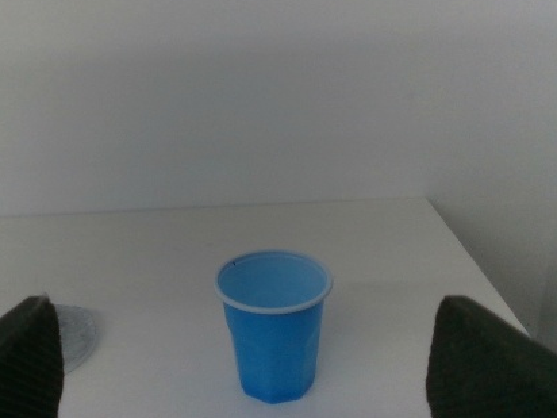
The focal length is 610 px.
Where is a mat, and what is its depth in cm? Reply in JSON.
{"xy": [76, 333], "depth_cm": 45.2}
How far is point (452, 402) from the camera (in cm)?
10.9
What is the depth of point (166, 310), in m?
0.480
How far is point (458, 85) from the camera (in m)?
0.631
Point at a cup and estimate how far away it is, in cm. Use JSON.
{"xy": [277, 344], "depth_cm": 35.8}
